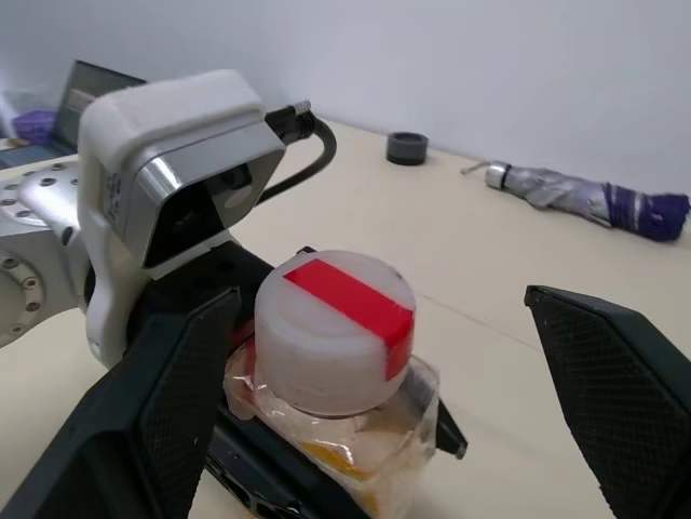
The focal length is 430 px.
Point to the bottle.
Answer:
(335, 426)

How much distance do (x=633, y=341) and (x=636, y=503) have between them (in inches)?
0.99

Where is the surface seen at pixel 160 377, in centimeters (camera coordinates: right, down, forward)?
(-2.7, 1.8, 6.5)

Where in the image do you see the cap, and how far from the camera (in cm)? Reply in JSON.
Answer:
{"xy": [335, 331], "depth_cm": 10.2}

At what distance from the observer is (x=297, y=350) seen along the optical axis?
0.330 feet

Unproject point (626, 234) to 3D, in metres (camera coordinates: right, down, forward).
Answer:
(0.346, -0.033, 0.507)

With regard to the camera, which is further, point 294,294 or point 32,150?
point 32,150

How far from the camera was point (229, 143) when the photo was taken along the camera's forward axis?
11.5cm

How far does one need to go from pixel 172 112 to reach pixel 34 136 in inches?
43.16

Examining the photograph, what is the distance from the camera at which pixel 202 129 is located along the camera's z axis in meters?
0.113

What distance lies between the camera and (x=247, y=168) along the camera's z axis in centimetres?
12.0

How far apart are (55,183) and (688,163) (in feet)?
2.196

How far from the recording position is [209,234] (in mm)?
151

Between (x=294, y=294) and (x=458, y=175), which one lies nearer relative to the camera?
(x=294, y=294)

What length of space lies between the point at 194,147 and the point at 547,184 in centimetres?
53.2

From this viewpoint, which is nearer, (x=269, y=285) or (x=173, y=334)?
(x=173, y=334)

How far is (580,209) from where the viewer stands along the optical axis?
52.5 centimetres

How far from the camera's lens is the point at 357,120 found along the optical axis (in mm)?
799

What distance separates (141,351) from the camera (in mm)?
69
